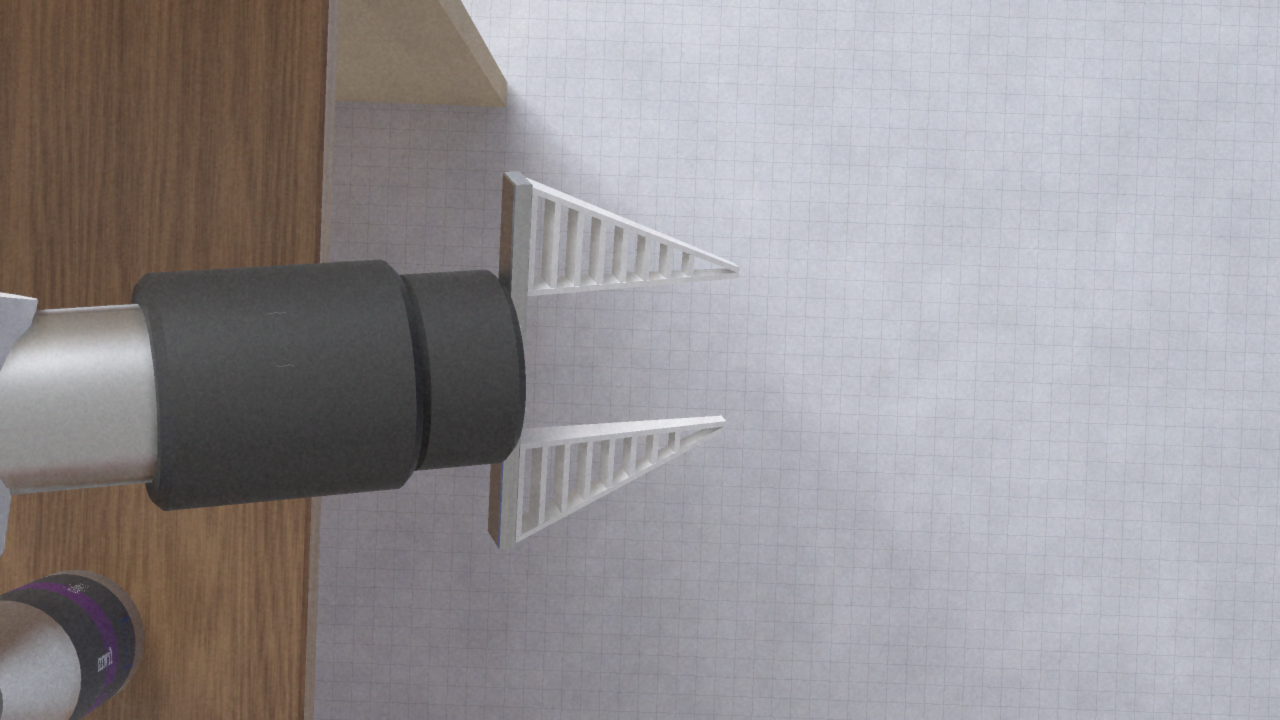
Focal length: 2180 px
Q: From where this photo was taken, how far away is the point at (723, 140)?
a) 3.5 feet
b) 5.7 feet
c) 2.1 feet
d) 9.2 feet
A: b) 5.7 feet
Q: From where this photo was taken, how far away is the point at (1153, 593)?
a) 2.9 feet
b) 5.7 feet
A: b) 5.7 feet
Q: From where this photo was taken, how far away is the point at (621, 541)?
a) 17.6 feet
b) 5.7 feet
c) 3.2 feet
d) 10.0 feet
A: b) 5.7 feet
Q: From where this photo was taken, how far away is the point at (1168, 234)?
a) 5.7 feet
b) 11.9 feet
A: a) 5.7 feet
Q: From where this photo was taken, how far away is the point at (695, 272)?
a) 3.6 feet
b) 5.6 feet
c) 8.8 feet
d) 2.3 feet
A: d) 2.3 feet
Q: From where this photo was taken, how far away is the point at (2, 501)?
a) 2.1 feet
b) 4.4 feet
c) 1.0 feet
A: a) 2.1 feet
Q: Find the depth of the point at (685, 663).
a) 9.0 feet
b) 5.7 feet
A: b) 5.7 feet
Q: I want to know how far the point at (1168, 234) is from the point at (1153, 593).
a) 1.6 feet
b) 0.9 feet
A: b) 0.9 feet
